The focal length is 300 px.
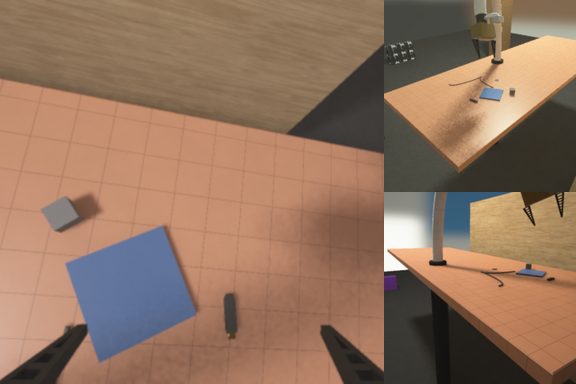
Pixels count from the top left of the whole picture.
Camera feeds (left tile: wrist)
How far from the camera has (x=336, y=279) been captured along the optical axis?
0.364 m

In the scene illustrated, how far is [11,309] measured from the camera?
0.318 metres

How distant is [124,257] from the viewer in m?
0.334

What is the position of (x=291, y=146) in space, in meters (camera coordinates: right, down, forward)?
(0.139, -0.062, 0.396)

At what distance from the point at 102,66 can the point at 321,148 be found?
0.642 meters

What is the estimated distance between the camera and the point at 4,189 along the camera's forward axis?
34.1 cm

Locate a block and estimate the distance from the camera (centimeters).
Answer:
(62, 214), 31.7 centimeters

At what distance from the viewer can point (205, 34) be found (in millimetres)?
638

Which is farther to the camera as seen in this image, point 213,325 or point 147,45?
point 147,45

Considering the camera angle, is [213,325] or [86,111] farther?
[86,111]

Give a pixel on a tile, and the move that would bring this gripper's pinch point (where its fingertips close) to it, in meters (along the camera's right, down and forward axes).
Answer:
(129, 293), offset (-0.071, 0.045, 0.190)

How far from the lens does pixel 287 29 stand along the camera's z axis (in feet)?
1.917

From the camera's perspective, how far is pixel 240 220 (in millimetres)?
365

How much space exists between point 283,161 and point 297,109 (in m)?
0.555

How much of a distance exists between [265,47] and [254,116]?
0.317m

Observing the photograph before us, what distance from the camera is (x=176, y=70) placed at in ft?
2.540

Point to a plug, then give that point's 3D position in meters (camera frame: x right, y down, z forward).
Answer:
(231,316), at (0.046, 0.141, 0.333)

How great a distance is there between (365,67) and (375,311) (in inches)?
59.87

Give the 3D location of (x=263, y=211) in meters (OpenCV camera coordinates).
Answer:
(0.093, 0.025, 0.371)

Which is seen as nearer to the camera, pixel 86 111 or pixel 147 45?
pixel 86 111
